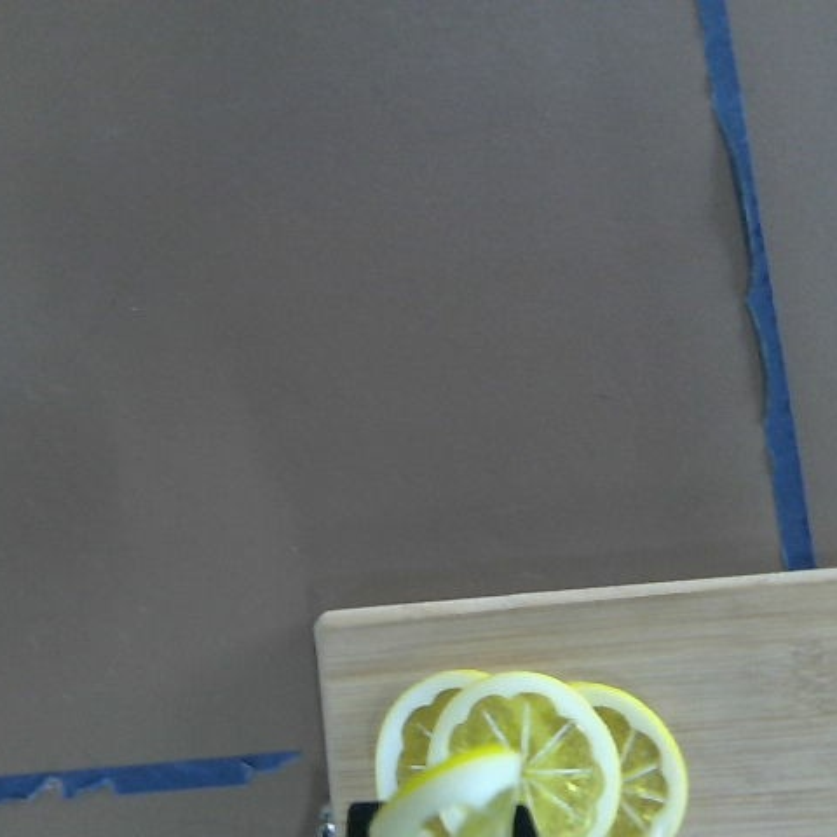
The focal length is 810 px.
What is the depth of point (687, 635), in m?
0.264
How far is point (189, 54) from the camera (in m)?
0.315
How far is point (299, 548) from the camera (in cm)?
30.1
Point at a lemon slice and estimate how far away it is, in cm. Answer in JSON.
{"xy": [530, 714], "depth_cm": 24.8}
